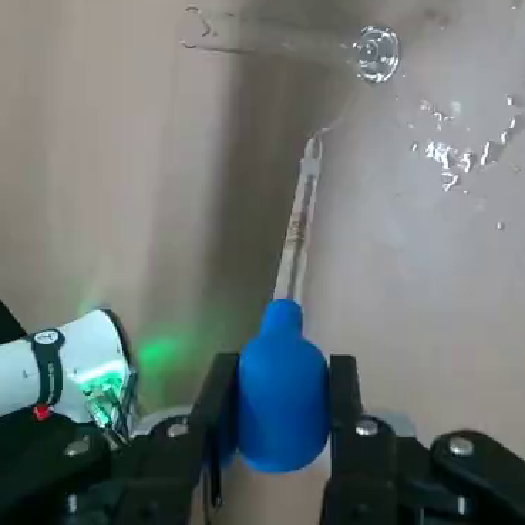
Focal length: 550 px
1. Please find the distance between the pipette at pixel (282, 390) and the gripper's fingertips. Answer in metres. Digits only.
0.024
